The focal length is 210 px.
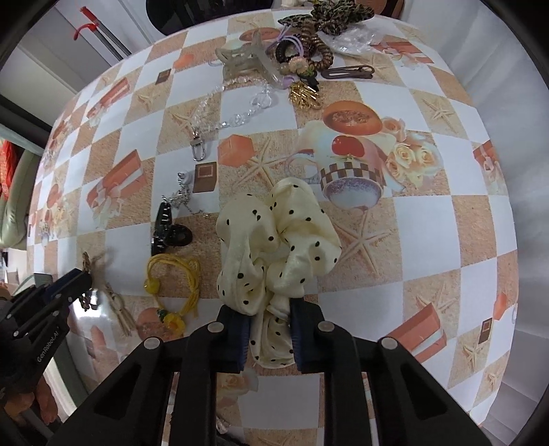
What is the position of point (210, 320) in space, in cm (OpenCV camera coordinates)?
(-4.4, 6.5, 14.6)

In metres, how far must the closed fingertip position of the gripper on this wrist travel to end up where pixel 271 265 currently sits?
0.041

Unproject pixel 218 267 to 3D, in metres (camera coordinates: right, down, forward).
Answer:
(-0.037, 0.024, 0.150)

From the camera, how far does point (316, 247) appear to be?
0.093 meters

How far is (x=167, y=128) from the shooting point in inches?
6.87

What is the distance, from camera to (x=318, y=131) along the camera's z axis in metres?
0.154

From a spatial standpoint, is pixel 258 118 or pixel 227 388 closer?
pixel 227 388

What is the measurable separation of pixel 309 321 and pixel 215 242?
0.097m

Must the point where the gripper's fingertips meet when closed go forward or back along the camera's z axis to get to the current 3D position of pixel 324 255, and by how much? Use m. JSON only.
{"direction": "back", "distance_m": 0.035}

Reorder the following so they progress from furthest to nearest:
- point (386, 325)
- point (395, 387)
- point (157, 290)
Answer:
point (157, 290)
point (386, 325)
point (395, 387)

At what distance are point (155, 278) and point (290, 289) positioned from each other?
0.387 feet

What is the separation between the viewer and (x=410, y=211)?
13.7 centimetres

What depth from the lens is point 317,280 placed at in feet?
0.462

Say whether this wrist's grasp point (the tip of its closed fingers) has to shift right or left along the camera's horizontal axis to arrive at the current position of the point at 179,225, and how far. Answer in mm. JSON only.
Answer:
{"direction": "left", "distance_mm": 68}

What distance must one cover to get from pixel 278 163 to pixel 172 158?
0.097m

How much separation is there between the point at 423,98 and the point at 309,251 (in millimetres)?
221

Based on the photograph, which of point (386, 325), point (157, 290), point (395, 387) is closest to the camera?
point (395, 387)

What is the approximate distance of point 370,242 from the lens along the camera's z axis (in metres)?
0.139

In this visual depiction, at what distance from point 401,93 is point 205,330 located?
25.5 cm

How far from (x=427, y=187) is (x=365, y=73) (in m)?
0.131

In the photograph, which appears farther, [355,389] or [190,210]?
[190,210]

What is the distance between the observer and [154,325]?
15.1cm

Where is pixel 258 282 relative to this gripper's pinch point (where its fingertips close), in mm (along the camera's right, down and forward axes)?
(-6, -15, -37)

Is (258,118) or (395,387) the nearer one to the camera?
(395,387)

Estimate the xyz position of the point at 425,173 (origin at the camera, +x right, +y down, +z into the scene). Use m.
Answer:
(0.133, -0.052, 0.139)

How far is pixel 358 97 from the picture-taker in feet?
0.507

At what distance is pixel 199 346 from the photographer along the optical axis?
0.062m
